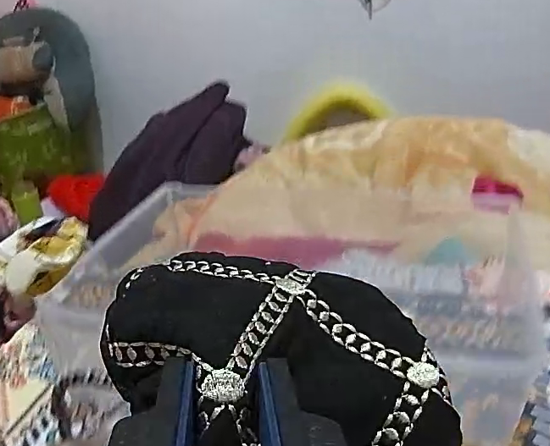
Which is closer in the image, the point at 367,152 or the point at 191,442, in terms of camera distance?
the point at 191,442

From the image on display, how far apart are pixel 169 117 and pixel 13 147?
738mm

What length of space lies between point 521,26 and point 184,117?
105.3 centimetres

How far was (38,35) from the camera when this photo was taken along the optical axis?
1668 mm

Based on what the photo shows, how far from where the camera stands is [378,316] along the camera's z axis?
130 millimetres

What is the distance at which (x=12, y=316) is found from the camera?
0.172m

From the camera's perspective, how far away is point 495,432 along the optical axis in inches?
8.09

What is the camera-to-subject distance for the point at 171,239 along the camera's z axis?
0.388 meters

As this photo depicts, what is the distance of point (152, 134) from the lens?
3.523ft

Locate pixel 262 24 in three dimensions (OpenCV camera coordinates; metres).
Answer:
(-0.031, -0.637, 1.603)

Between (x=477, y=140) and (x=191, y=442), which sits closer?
(x=191, y=442)

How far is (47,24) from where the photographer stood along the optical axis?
1.675 m

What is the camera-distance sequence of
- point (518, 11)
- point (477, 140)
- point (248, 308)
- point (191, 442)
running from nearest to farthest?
1. point (191, 442)
2. point (248, 308)
3. point (477, 140)
4. point (518, 11)

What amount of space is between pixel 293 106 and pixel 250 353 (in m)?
1.628

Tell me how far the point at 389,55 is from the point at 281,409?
62.34 inches

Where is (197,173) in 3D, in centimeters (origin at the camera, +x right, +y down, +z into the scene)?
(-14.2, -9.2, 96.3)

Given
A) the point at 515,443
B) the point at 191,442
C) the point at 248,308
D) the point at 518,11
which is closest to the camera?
the point at 191,442

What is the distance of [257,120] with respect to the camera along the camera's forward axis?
1.742 meters

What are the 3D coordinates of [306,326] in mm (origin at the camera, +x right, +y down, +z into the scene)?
(8, 24, 122)

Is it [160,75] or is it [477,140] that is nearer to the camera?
[477,140]

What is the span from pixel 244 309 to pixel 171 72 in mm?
1748

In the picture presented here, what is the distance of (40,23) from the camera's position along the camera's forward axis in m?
1.677

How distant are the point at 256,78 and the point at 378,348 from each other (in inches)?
64.67
